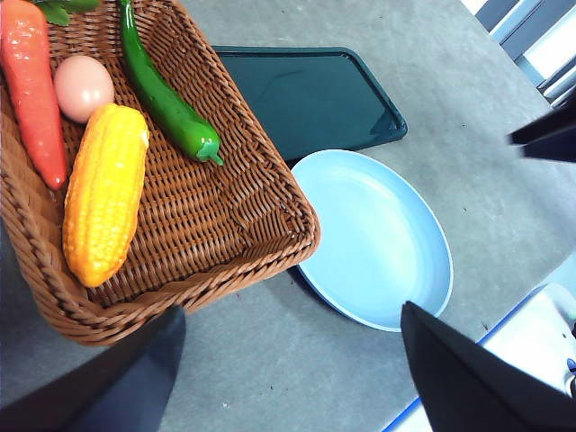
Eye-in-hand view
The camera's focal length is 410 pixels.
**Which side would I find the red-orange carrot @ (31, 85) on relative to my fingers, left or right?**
Left

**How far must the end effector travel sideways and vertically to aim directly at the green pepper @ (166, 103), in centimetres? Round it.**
Left 11cm, then up 4cm

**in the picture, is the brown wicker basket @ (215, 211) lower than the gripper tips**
No

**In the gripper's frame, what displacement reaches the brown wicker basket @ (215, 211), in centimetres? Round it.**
Left 7cm, then down 5cm, then forward 22cm

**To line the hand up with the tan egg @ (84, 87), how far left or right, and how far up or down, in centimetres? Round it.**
Left 16cm, then up 5cm

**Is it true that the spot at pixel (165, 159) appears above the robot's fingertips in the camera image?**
Yes

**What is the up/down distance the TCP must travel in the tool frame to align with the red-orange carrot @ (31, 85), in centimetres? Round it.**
Up 6cm

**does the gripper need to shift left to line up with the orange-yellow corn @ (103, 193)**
Yes

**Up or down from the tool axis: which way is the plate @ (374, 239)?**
Down

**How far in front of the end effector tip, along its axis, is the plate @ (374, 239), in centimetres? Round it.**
29cm

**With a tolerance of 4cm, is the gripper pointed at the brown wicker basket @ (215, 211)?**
No

